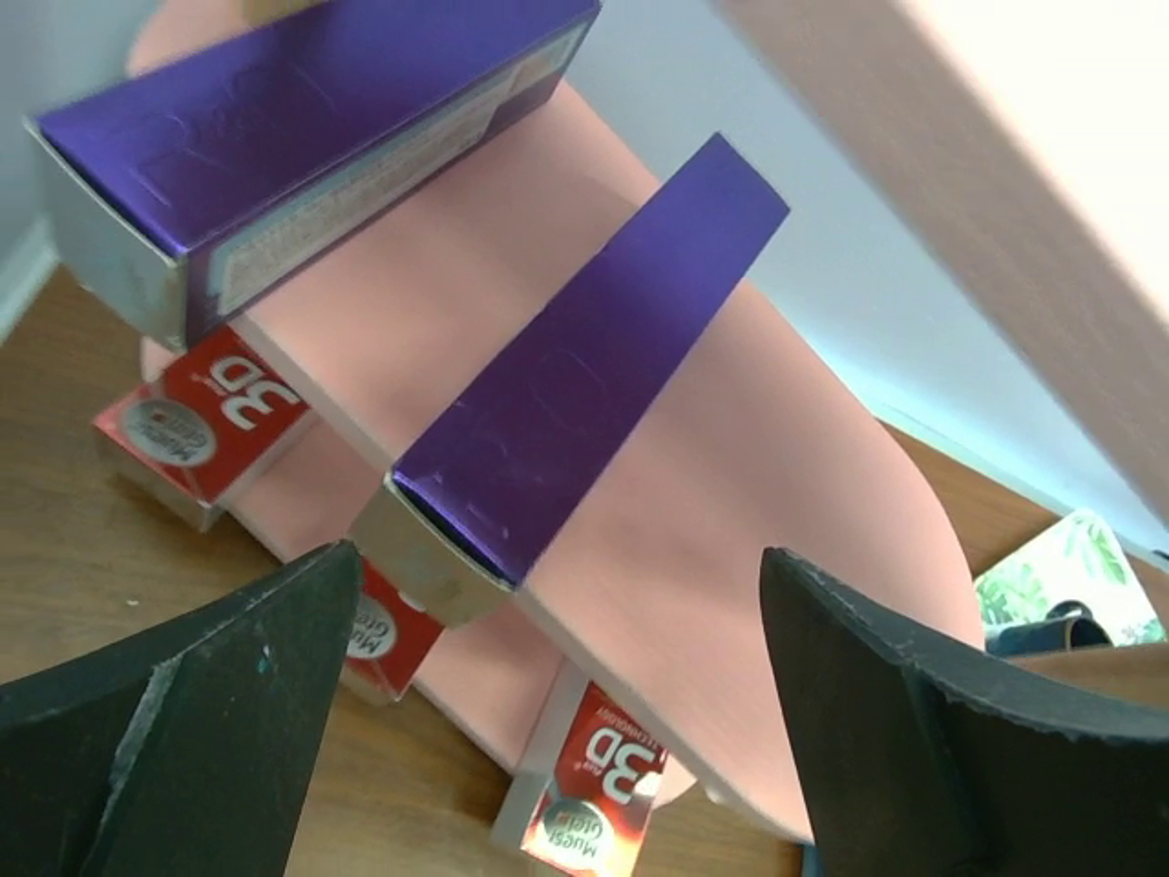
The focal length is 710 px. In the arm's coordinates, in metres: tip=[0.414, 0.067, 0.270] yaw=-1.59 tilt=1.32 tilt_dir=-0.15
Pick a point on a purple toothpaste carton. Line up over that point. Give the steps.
Purple toothpaste carton: at (201, 178)
Spot straight below the gripper: (525, 580)
Offset right in the picture ≈ -0.084 m
Offset up in the picture ≈ 0.078 m
Picture right, in the arm's axes = (cos(yaw), sin(yaw)) = (cos(-1.59), sin(-1.59)) = (-0.019, -1.000)
Picture up, in the arm's axes = (-sin(yaw), cos(yaw)) = (1.000, -0.019)
Move = offset right × picture right + offset up × picture up = -0.084 × (-0.019, -1.000) + 0.078 × (1.000, -0.019) = (0.080, 0.083) m
Goal = tip + move = (0.414, 0.067) + (0.080, 0.083) = (0.494, 0.150) m
Distance to move = √(0.080² + 0.083²) = 0.115 m
Lined up to begin with (within 0.02 m)? 0.115 ≥ 0.02, so no
